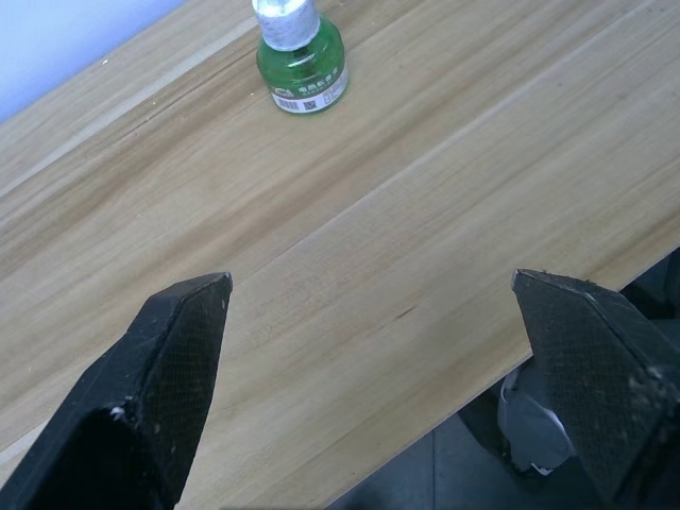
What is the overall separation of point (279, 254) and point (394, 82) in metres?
0.120

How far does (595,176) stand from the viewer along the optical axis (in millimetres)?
206

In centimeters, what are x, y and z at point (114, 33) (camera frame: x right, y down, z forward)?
(-15.0, -14.8, 28.1)

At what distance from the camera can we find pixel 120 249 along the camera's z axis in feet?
0.806

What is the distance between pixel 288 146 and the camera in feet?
0.796

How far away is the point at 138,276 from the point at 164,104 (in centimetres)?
12.0

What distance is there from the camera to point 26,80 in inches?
10.70

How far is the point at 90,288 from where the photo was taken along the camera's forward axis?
242 millimetres

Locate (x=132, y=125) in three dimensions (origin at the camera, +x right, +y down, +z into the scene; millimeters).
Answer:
(-137, -85, 279)

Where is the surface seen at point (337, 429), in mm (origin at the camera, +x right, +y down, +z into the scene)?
(-1, 80, 193)

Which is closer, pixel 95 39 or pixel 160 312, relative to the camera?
pixel 160 312

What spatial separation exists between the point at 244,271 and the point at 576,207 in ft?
0.555

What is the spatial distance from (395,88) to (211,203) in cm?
12.4

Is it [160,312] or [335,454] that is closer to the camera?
[160,312]

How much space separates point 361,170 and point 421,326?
9.0 centimetres

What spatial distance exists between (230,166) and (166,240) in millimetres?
56

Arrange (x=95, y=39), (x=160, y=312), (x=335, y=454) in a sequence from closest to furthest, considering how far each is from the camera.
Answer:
(x=160, y=312)
(x=335, y=454)
(x=95, y=39)

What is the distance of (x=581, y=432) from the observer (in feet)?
0.243

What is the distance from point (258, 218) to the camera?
23.1 cm

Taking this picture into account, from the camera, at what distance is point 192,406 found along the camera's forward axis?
0.074 m

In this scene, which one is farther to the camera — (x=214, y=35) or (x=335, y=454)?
(x=214, y=35)

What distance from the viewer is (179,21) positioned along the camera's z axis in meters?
0.302

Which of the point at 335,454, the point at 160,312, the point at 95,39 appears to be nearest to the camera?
the point at 160,312
